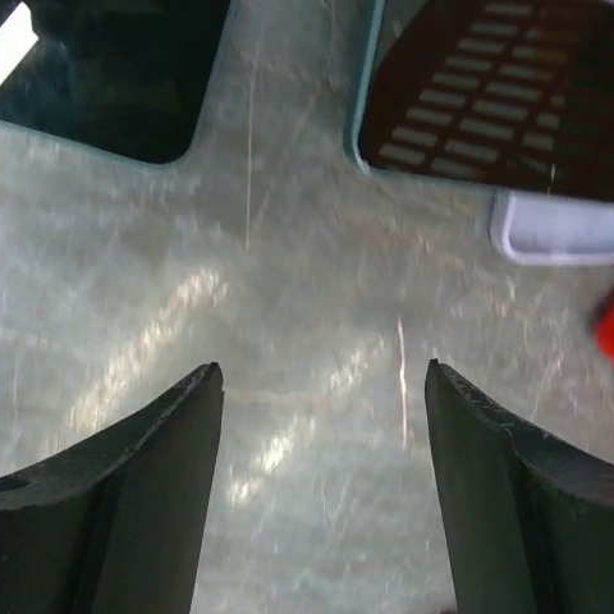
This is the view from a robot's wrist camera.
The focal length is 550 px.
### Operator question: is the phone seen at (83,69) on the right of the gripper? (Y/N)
N.

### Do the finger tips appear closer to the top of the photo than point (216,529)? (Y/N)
Y.

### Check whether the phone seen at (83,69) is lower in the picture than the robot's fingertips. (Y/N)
N.

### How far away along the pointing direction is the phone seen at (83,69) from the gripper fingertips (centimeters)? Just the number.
7.0

